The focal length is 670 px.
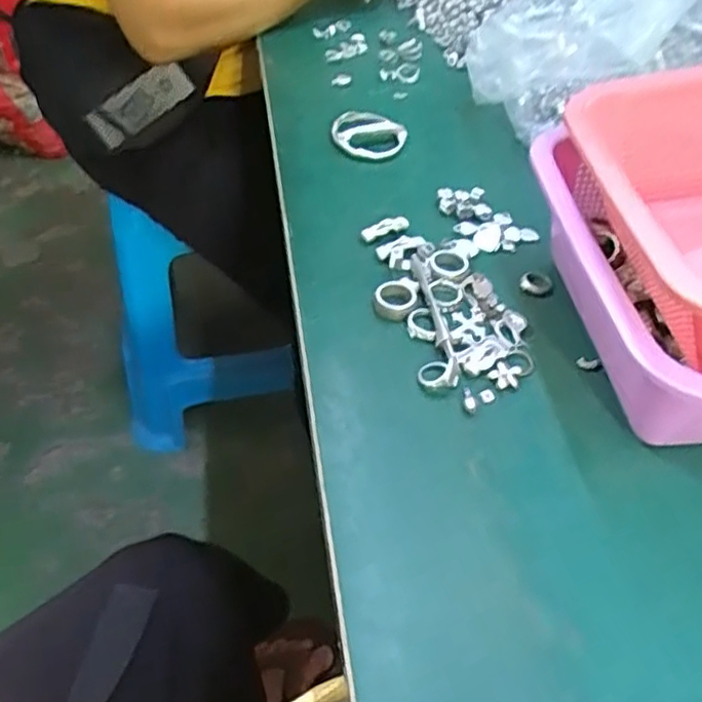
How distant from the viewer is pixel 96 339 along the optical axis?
5.023ft

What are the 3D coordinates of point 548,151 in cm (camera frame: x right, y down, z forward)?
(11.9, -12.0, 40.3)

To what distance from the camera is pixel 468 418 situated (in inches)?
14.47

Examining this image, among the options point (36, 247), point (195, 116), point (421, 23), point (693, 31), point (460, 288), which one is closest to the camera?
point (460, 288)

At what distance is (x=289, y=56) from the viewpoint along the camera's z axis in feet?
2.205

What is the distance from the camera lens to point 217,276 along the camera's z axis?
48.63 inches

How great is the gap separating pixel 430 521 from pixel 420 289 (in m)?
0.161

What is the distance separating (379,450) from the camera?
35.4cm

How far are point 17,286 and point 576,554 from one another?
152.2 cm

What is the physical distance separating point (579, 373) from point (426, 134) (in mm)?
283

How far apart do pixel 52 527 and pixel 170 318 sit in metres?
0.402

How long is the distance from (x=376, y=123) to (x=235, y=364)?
63.9 centimetres

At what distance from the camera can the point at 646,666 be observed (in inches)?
11.12

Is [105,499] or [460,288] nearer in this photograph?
[460,288]

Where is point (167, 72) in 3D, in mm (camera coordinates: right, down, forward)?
(-209, -318, 765)

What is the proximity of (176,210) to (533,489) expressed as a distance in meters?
0.688

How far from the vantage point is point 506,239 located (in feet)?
1.551

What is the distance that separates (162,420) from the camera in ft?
3.908

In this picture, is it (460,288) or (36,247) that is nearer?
(460,288)

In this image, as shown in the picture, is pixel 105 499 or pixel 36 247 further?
pixel 36 247

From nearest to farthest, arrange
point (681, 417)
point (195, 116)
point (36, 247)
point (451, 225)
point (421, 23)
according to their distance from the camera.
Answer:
1. point (681, 417)
2. point (451, 225)
3. point (421, 23)
4. point (195, 116)
5. point (36, 247)

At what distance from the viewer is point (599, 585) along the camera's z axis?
30.5cm

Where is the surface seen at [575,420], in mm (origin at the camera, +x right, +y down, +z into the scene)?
(123, 38, 367)
